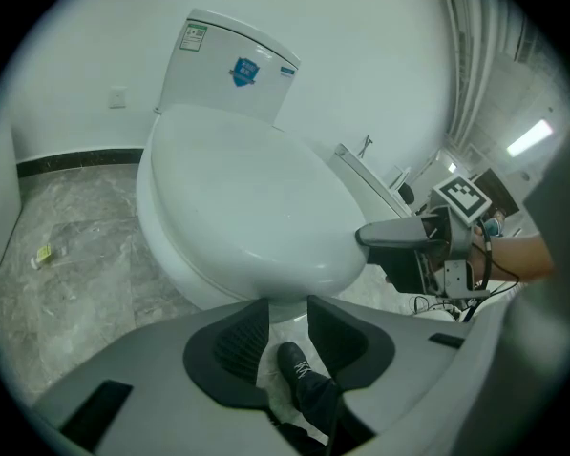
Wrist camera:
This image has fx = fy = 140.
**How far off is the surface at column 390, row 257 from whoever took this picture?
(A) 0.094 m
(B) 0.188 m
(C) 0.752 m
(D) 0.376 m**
(B)

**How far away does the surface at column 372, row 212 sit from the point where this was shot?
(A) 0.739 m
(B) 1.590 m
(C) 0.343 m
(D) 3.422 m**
(A)

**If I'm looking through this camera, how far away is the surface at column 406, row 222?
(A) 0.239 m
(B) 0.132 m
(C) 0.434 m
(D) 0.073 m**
(B)

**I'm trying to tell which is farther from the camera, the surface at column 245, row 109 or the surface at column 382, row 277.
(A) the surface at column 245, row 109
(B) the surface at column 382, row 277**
(B)

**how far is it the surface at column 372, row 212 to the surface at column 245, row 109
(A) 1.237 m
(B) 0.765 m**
(B)

